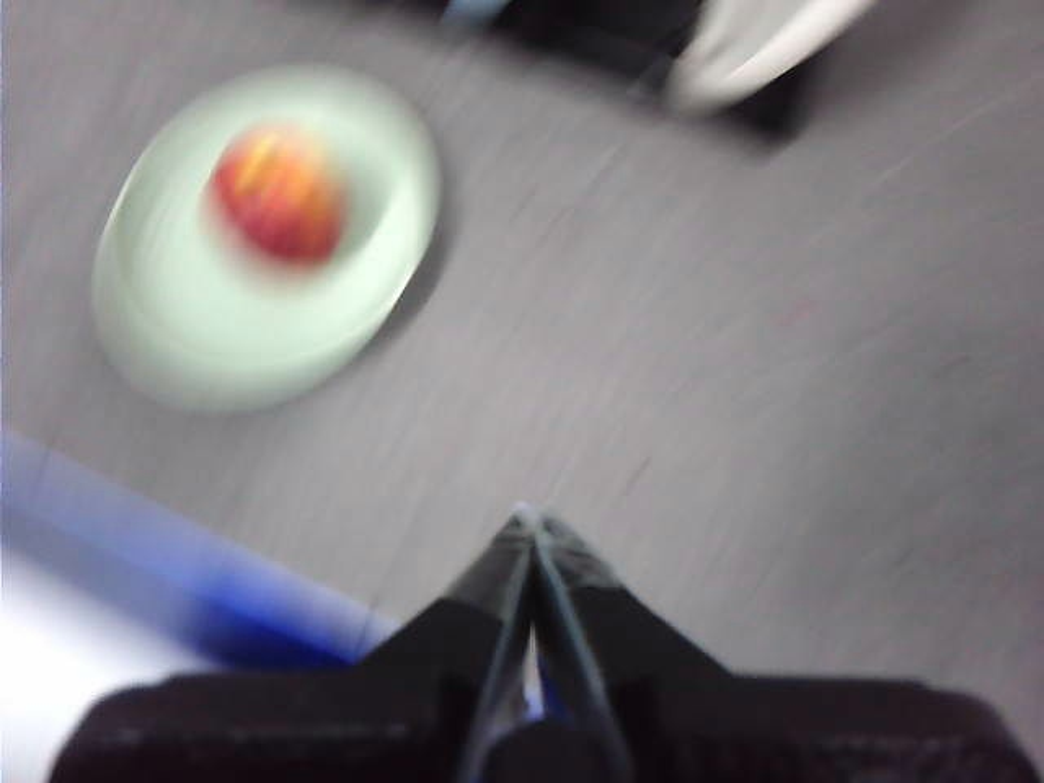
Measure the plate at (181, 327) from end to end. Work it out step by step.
Actual size ≈ 26.3 cm
Endpoints: (165, 401), (361, 75)
Apparent size = √((361 − 165)² + (401 − 75)²) = 380 px
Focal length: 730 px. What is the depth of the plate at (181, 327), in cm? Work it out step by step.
Distance = focal length × actual size / apparent size = 730 × 26.3 / 380 = 50.5 cm
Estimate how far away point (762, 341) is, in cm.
44.0
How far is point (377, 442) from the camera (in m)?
0.43
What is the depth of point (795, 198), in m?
0.47
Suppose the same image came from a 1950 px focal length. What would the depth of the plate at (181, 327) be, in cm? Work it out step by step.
Distance = focal length × actual size / apparent size = 1950 × 26.3 / 380 = 135.0 cm
